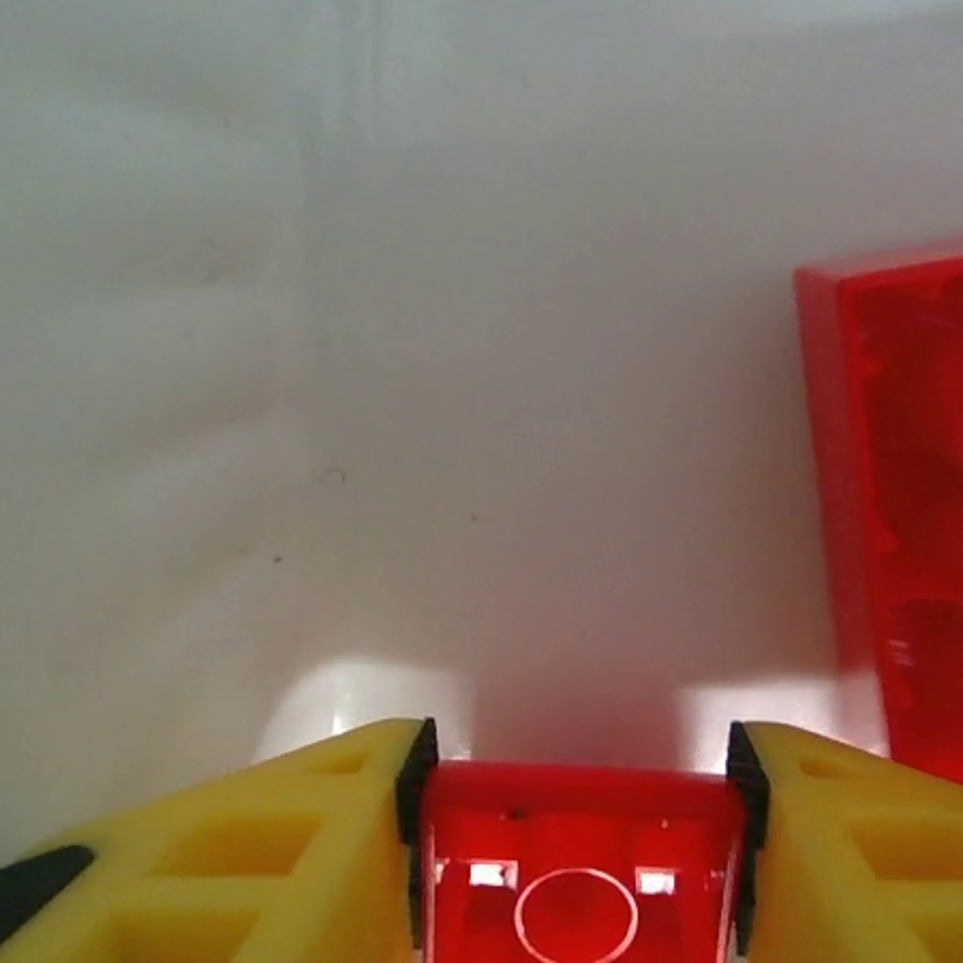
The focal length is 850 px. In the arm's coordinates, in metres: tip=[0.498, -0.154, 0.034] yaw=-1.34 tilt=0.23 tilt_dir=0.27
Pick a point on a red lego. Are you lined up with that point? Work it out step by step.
Red lego: pixel (555, 865)
Where the gripper would land: (583, 763)
Error right in the image: about -0.002 m
Error up in the image: about -0.001 m
Image right, in the arm's axes = (cos(yaw), sin(yaw)) = (cos(-1.34), sin(-1.34)) = (0.229, -0.973)
Image up, in the arm's axes = (-sin(yaw), cos(yaw)) = (0.973, 0.229)
Move = error right * image right + error up * image up = -0.002 * (0.229, -0.973) + (-0.001) * (0.973, 0.229) = (-0.001, 0.002) m
Target = tip + move = (0.498, -0.154) + (-0.001, 0.002) = (0.497, -0.152) m
Length of the move = sqrt((-0.001)^2 + 0.002^2) = 0.002 m
Lined up (within 0.02 m)? 0.002 < 0.02, so yes
